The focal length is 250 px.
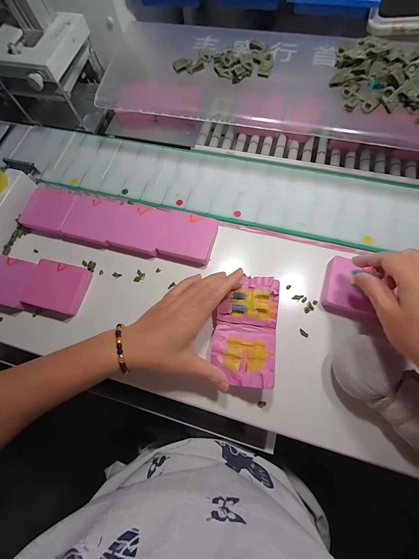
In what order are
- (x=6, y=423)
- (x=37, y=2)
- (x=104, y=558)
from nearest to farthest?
(x=104, y=558)
(x=6, y=423)
(x=37, y=2)

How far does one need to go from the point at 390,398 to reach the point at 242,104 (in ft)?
1.672

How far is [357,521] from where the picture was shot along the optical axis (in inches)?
40.20

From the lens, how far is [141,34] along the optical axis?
0.418 metres

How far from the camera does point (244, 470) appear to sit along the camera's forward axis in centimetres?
30.8

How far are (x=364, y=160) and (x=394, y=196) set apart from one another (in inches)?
3.33

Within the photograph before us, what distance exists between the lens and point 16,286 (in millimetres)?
356

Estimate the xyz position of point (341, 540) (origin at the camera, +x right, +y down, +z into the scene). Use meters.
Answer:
(0.546, 1.083, 1.029)

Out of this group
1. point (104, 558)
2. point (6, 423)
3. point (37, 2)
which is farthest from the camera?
point (37, 2)

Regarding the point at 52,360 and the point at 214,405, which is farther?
the point at 214,405

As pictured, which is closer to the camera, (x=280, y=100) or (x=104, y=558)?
(x=104, y=558)

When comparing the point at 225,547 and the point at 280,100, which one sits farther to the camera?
the point at 280,100

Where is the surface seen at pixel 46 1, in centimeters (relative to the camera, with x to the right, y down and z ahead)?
(-25.7, -43.9, 39.1)

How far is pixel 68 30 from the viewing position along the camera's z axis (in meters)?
0.397

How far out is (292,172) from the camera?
404 millimetres

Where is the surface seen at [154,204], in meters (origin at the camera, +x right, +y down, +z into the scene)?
(-0.088, -0.122, 0.400)

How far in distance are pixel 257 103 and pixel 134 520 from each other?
594 mm

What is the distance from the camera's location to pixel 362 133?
0.413 metres

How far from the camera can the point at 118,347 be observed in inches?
10.37

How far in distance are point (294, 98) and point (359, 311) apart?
14.69 inches

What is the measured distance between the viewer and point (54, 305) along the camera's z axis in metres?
0.343

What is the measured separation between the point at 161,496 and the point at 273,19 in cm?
86.5

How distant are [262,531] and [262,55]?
525 mm
